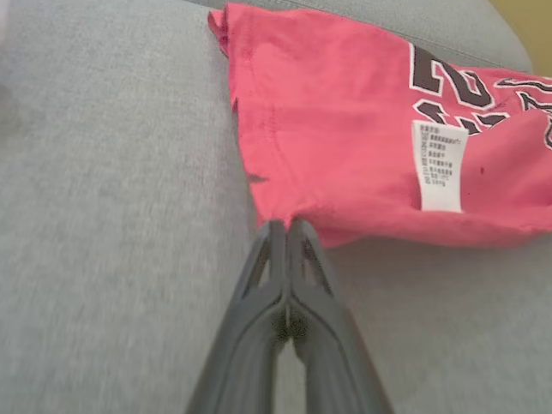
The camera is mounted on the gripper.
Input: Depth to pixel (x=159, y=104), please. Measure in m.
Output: Approximately 0.213 meters.
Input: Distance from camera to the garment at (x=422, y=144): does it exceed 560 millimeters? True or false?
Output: False
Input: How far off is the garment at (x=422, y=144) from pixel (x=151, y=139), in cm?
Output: That's roughly 14.3 centimeters.
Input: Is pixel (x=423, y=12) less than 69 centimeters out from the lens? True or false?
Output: True
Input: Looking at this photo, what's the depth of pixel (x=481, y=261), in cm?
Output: Its depth is about 20.4 centimeters.
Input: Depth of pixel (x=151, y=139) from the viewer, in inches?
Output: Depth: 7.7 inches.
